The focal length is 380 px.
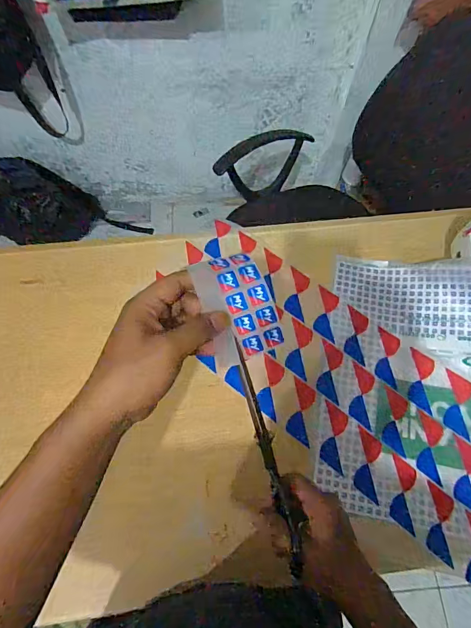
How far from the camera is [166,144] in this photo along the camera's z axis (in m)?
1.384

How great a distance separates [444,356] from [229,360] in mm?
357

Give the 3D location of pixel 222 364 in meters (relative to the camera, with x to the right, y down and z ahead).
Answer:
(-0.021, 0.083, 0.618)

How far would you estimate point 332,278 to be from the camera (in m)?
0.698

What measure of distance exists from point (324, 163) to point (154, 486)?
1.238m

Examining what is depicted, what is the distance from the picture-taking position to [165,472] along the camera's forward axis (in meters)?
0.577

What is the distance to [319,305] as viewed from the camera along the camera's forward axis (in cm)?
67.4

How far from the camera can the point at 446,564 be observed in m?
0.523

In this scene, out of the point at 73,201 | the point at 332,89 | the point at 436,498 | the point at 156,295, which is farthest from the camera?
the point at 73,201

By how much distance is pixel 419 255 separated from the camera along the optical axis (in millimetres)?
726

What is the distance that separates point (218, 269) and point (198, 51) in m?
1.074

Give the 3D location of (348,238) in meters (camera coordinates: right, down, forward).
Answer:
(0.227, -0.153, 0.758)

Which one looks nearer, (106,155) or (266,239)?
(266,239)

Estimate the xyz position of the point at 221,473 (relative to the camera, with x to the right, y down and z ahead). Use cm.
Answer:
(-2.1, 24.3, 57.1)

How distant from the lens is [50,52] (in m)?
1.013

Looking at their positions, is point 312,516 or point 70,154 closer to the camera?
point 312,516

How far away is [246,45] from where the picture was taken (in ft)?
3.509

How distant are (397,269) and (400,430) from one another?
282 millimetres

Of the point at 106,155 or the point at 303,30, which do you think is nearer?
the point at 303,30

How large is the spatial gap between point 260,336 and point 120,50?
3.721 ft

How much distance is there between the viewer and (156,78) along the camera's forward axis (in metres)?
1.161

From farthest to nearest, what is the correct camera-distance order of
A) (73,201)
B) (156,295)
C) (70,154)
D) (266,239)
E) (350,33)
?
(73,201) > (70,154) > (350,33) > (266,239) > (156,295)

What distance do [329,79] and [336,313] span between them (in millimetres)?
826
